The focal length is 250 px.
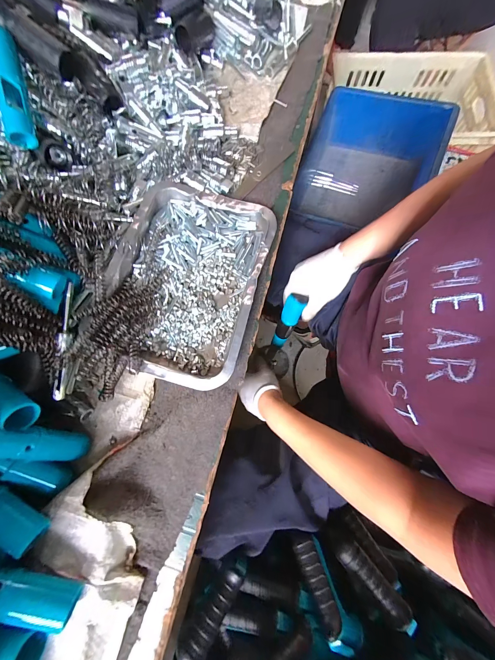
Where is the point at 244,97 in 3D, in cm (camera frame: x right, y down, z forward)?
(-0.4, -39.1, 41.6)

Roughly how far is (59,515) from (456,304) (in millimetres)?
416

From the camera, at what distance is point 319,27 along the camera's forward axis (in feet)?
1.439

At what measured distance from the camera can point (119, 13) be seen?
1.140ft

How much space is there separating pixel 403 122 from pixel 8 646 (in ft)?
3.547

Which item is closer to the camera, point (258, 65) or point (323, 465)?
point (323, 465)

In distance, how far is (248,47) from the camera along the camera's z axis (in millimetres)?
418

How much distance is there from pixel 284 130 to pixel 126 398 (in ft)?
1.526

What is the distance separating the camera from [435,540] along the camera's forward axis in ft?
0.734

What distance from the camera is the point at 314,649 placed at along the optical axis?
0.309 meters

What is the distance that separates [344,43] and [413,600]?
184.0 centimetres

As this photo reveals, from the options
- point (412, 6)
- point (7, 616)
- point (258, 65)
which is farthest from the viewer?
point (412, 6)

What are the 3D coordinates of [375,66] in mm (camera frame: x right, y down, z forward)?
(429, -881, 827)

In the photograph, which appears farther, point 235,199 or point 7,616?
point 235,199

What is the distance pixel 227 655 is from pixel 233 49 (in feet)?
3.096

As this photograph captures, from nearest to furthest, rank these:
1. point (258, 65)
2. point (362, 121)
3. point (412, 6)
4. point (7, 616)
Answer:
1. point (7, 616)
2. point (258, 65)
3. point (362, 121)
4. point (412, 6)

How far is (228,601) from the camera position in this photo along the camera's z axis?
324 mm

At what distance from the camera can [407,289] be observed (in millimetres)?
244

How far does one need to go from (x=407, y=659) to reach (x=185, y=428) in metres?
0.426

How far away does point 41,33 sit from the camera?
0.957 feet

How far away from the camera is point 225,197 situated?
345 mm

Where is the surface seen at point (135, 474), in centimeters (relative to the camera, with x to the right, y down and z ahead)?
(-12.8, 16.5, 28.2)

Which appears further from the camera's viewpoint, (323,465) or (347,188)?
(347,188)
